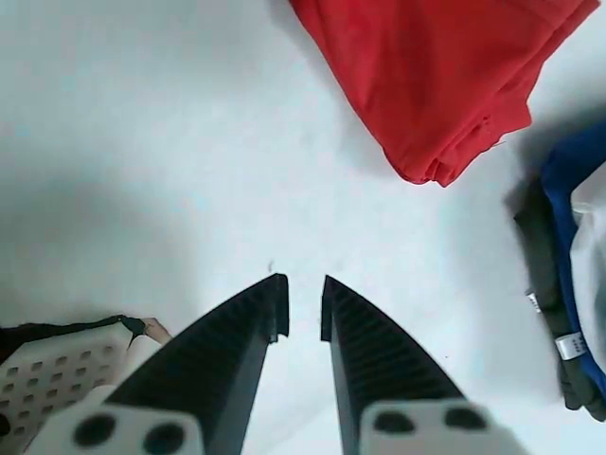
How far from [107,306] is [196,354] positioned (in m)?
0.135

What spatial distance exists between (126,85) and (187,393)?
0.154 metres

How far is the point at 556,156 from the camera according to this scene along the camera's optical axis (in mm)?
213

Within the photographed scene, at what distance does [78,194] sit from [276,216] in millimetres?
93

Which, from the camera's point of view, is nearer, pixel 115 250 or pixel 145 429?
pixel 145 429

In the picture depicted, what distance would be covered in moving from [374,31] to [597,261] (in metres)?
0.145

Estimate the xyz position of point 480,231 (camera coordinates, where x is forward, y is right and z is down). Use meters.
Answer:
(0.237, 0.100, 0.005)

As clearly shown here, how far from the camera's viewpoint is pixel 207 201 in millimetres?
209

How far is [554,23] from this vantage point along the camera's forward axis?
0.553ft

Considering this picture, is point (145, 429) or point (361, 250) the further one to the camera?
point (361, 250)

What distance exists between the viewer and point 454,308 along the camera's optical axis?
244 millimetres

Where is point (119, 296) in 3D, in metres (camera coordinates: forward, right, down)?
(0.212, -0.087, 0.036)

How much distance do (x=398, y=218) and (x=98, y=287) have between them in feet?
0.507

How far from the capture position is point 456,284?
24.1cm

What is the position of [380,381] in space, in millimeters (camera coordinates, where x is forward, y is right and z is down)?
(89, 17, 33)

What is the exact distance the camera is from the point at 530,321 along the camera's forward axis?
0.836ft

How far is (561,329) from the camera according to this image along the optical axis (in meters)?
0.244

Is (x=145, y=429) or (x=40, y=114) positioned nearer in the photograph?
(x=145, y=429)

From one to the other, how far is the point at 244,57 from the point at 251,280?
108 mm

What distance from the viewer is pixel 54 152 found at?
19.4 cm

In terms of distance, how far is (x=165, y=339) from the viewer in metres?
0.218
